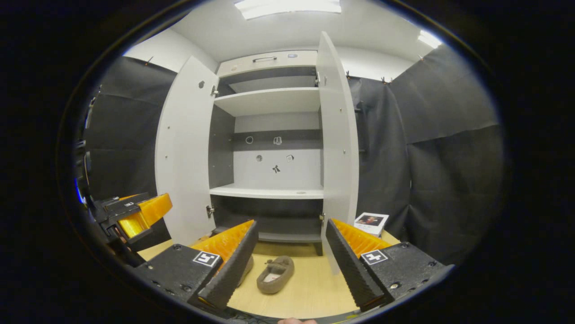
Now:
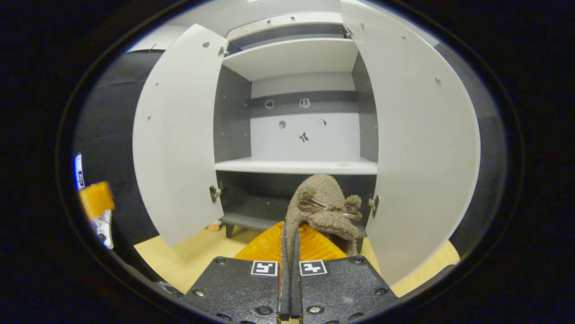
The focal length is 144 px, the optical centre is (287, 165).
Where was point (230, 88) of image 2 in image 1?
[219, 125]
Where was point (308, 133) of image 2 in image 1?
[279, 166]
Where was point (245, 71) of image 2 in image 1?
[231, 110]
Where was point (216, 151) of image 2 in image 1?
[210, 180]
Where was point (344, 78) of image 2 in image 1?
[311, 118]
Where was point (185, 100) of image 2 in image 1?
[188, 140]
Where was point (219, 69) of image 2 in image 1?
[211, 110]
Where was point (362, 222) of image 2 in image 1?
[318, 233]
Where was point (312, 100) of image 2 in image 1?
[284, 138]
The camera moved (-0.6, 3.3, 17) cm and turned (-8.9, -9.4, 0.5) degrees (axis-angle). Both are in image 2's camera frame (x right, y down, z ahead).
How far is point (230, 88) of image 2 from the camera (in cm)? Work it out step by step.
Match in image 1: (219, 125)
Lens distortion: too large to triangulate
Depth by eye ≈ 45.8 cm
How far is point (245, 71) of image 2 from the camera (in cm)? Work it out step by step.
Match in image 1: (231, 110)
Lens distortion: too large to triangulate
Depth by eye ≈ 48.1 cm
